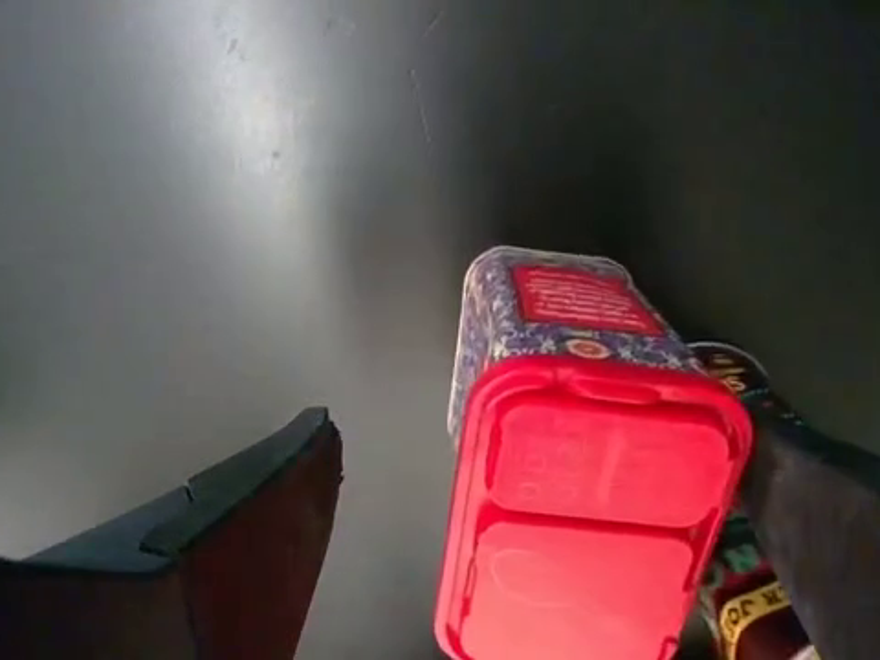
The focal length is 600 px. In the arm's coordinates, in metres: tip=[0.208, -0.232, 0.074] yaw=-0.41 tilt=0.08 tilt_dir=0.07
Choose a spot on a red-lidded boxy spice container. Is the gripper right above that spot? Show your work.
Red-lidded boxy spice container: at (593, 495)
Where the gripper would land: (537, 439)
Offset right in the image ~ 0.007 m
Offset up in the image ~ -0.003 m
Image right, in the arm's axes = (cos(yaw), sin(yaw)) = (cos(-0.41), sin(-0.41)) = (0.917, -0.399)
Image up, in the arm's axes = (-sin(yaw), cos(yaw)) = (0.399, 0.917)
Move = offset right * image right + offset up * image up = 0.007 * (0.917, -0.399) + (-0.003) * (0.399, 0.917) = (0.005, -0.006) m
Goal = tip + move = (0.208, -0.232) + (0.005, -0.006) = (0.213, -0.238) m
Distance to move = sqrt(0.005**2 + (-0.006)**2) = 0.008 m
Lined up (within 0.02 m)? 0.008 < 0.02, so yes
